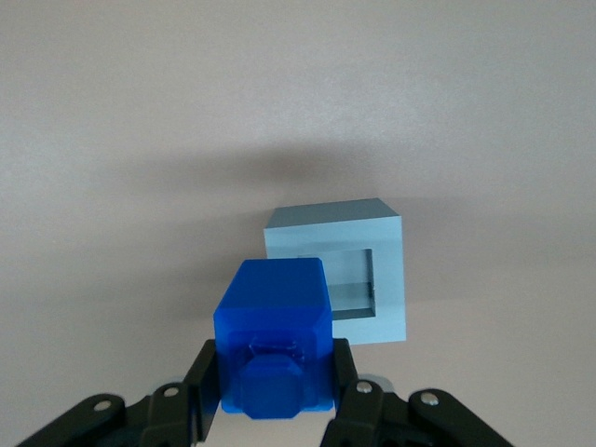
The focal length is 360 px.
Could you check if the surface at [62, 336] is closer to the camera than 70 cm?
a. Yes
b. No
a. Yes
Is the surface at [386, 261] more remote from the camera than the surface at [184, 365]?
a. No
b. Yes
a. No
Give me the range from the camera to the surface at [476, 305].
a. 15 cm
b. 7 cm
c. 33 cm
c. 33 cm
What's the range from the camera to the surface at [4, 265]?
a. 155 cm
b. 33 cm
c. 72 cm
b. 33 cm
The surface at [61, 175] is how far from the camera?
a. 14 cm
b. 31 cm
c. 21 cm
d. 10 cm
b. 31 cm
